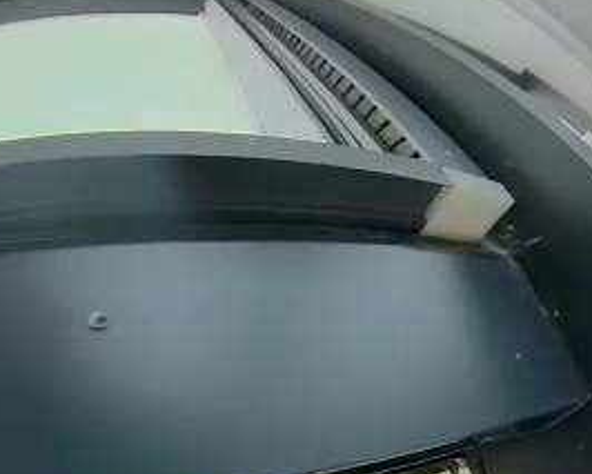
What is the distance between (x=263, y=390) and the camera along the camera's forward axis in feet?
0.202

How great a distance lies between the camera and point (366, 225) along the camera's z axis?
0.109 meters

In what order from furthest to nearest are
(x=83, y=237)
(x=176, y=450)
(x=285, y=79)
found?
(x=285, y=79) > (x=83, y=237) > (x=176, y=450)

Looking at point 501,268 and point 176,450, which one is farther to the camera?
point 501,268

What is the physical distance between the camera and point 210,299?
7.3 centimetres

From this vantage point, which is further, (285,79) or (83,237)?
(285,79)

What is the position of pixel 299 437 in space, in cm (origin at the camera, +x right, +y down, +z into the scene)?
(0.2, 3.8, 5.7)

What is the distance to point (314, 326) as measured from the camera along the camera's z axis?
76mm

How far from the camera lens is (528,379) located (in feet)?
0.276

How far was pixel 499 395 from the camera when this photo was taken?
0.254 ft

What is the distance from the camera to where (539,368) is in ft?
0.292

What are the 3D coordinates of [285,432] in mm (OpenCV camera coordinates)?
(-1, 37, 57)

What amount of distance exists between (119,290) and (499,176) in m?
0.141

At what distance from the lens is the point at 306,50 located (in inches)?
9.15

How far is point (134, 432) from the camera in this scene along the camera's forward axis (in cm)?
4.8

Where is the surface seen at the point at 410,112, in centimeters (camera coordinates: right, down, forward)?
(5.2, -5.9, 16.0)

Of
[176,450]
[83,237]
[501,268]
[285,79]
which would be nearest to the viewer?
[176,450]

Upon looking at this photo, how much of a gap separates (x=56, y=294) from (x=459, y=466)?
0.590 ft

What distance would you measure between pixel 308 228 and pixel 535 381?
0.268 ft

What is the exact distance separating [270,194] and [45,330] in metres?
0.066

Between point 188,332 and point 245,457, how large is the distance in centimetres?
3.0

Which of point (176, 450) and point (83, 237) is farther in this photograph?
point (83, 237)
